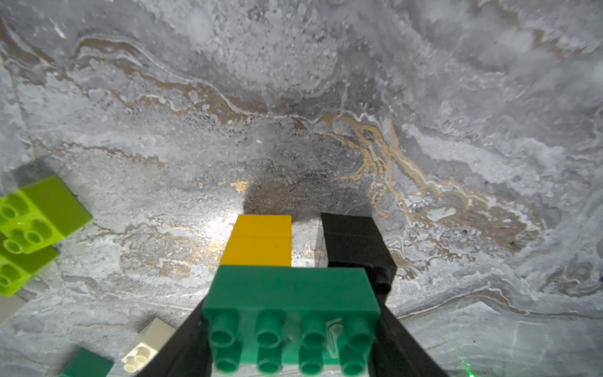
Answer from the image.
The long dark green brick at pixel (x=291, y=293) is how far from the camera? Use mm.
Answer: 72 millimeters.
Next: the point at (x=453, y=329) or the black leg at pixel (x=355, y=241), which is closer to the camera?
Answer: The black leg at pixel (x=355, y=241) is closer to the camera.
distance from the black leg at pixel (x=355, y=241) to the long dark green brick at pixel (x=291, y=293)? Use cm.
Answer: Roughly 4.8 centimeters in a straight line.
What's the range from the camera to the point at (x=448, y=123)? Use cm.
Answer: The point at (x=448, y=123) sits about 10.8 centimeters away.
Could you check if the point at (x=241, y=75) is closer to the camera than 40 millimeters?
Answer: No.
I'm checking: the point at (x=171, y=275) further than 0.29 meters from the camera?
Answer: No.
